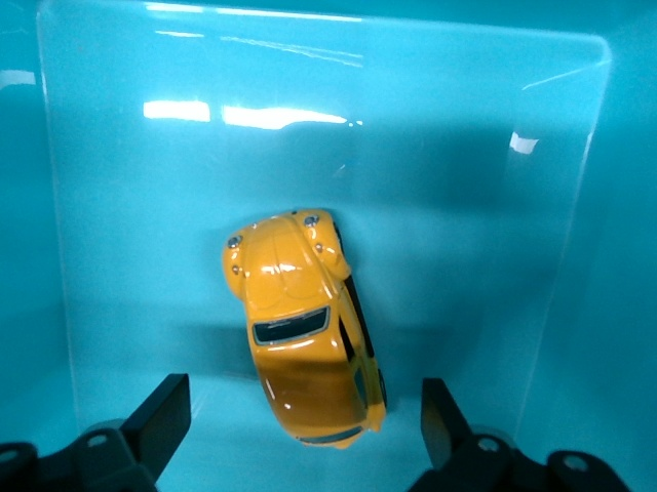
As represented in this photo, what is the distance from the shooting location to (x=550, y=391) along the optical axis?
0.172m

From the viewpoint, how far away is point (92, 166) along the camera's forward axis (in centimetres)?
17.0

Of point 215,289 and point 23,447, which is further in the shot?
point 215,289

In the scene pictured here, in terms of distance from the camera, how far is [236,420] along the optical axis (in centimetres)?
20.1

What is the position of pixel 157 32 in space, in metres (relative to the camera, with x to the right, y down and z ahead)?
(-0.068, -0.086, 0.155)

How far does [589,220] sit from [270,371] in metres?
0.137

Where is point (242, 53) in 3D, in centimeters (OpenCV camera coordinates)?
(-3.5, -7.7, 15.5)

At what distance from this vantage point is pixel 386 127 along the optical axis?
16.0 centimetres

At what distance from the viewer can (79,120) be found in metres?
0.165

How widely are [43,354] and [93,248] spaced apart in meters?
0.050

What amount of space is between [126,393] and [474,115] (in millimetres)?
208

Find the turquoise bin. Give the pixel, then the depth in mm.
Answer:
[494, 154], 160 mm

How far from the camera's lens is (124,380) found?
19.7 cm

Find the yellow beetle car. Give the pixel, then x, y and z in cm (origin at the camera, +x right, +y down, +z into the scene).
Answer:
(298, 329), at (-1.3, 3.0, 14.9)

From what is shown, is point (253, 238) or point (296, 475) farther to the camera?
point (296, 475)

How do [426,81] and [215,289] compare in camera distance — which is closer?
[426,81]

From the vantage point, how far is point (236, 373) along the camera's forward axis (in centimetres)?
19.4

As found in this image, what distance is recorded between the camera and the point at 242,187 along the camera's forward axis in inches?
6.68
